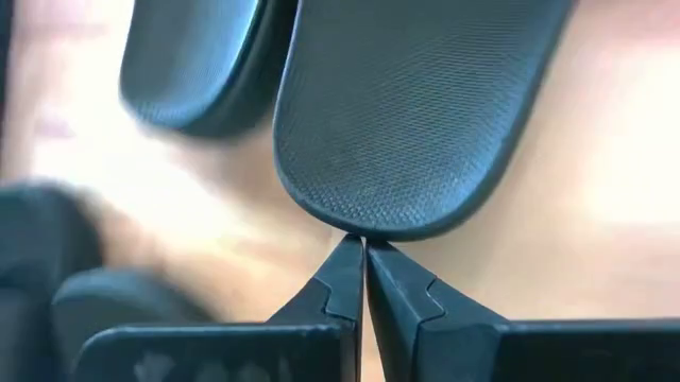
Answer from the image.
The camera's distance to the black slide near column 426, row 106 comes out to 103 mm.
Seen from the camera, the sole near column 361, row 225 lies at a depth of 99 mm.
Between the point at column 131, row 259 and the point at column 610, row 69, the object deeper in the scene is the point at column 131, row 259.
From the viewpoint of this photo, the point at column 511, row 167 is 115 mm away.
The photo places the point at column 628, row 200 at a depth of 102 mm.
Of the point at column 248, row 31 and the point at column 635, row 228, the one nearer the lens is the point at column 635, row 228.
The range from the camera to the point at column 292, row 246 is 152 mm.
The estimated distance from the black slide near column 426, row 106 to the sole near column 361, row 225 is 41 mm.
